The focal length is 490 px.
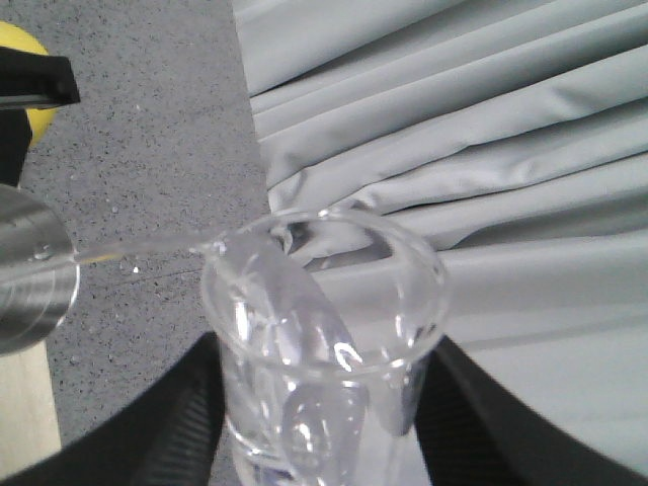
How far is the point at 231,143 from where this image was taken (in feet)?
1.872

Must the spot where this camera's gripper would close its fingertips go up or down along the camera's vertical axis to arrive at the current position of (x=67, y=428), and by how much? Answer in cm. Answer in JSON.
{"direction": "down", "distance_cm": 9.8}

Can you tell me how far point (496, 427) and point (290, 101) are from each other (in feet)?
1.862

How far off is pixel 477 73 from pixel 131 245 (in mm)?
363

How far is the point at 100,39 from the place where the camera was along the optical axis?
0.420m

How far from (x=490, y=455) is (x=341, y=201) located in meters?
0.490

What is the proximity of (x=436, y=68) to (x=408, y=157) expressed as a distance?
0.314 ft

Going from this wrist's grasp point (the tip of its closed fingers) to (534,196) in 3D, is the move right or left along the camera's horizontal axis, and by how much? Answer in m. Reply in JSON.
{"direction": "right", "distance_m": 0.198}

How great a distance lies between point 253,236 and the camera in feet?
0.331

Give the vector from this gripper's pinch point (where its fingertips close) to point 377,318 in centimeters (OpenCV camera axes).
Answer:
(1.2, -0.9, 1.4)

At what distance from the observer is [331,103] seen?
577mm

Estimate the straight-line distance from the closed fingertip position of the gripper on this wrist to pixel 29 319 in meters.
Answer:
0.082

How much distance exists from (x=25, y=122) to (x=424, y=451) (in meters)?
0.151

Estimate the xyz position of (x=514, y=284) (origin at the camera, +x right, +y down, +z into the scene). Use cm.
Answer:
(19.2, 5.3, 51.1)

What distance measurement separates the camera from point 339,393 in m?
0.090

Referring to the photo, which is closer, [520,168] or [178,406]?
[178,406]

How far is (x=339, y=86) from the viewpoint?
569 mm

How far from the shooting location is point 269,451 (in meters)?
0.099

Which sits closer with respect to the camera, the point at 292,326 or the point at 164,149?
the point at 292,326

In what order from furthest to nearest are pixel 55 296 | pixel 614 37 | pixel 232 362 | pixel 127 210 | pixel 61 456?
pixel 614 37 → pixel 127 210 → pixel 55 296 → pixel 232 362 → pixel 61 456

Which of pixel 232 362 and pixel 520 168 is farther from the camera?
pixel 520 168

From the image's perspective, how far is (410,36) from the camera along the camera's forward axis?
0.565m

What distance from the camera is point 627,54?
0.452 m

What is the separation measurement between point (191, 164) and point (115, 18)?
14.3 centimetres

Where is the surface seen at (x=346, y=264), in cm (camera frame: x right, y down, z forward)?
(0.6, 1.0, 15.3)

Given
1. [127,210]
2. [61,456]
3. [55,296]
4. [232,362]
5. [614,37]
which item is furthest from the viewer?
[614,37]

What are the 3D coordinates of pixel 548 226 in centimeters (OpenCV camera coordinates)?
(22.0, -0.6, 49.7)
